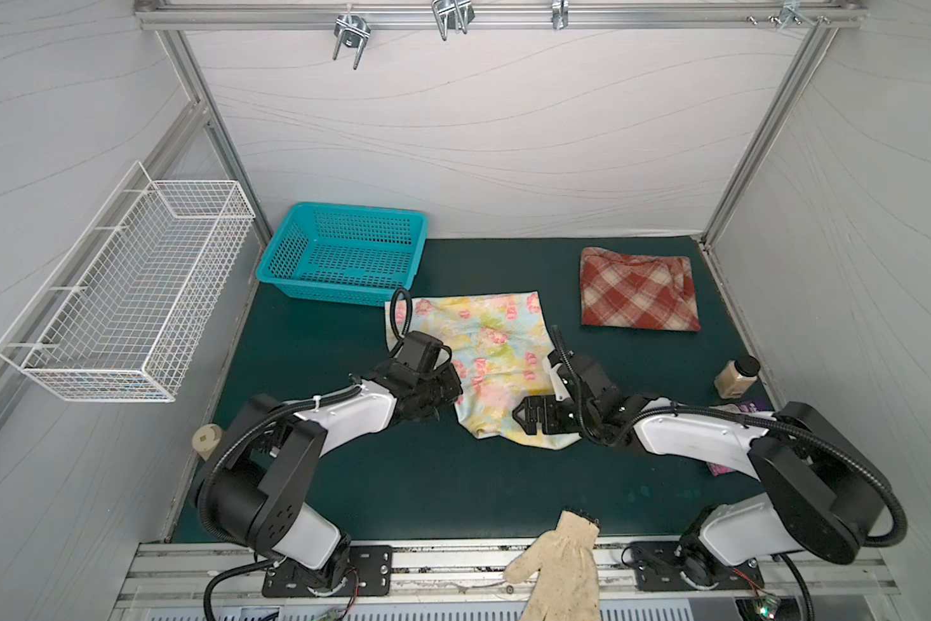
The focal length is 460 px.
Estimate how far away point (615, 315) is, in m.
1.05
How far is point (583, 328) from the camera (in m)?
1.06
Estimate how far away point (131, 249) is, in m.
0.73
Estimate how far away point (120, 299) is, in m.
0.70
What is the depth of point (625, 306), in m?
1.06
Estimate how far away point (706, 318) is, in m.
1.09
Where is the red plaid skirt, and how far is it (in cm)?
(636, 292), 109.9 cm
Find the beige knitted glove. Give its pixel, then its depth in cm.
(560, 612), 71.4 cm
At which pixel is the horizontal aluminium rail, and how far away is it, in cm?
(473, 14), 78.7 cm
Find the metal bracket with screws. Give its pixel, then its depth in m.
(790, 11), 0.785 m
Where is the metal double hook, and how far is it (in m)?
(455, 9), 0.789 m
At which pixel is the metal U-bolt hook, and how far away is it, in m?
(352, 29), 0.804 m
